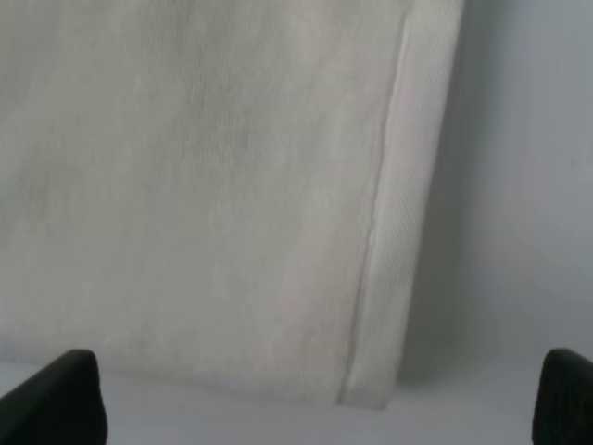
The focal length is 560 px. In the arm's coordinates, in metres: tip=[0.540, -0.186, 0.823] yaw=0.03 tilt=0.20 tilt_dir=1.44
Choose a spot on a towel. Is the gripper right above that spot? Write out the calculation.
Towel: pixel (214, 185)
Spot straight below the gripper: (298, 259)
Error right in the picture ≈ -0.031 m
Error up in the picture ≈ 0.028 m
Picture right, in the arm's axes = (cos(yaw), sin(yaw)) = (cos(0.03), sin(0.03)) = (1.000, 0.030)
Picture up, in the arm's axes = (-sin(yaw), cos(yaw)) = (-0.030, 1.000)
Move = error right × picture right + error up × picture up = -0.031 × (1.000, 0.030) + 0.028 × (-0.030, 1.000) = (-0.032, 0.027) m
Goal = tip + move = (0.540, -0.186) + (-0.032, 0.027) = (0.508, -0.159) m
Distance to move = √((-0.032)² + 0.027²) = 0.042 m
Lined up (within 0.02 m)? 0.042 ≥ 0.02, so no
